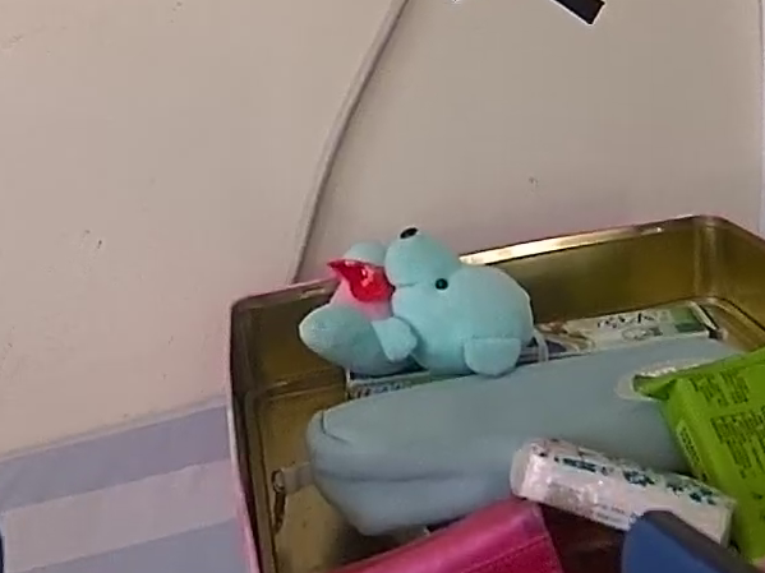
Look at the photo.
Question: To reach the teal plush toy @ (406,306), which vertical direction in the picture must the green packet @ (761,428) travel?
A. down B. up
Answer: B

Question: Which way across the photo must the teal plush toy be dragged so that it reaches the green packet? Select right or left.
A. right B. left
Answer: A

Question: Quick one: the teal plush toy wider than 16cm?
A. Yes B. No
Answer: B

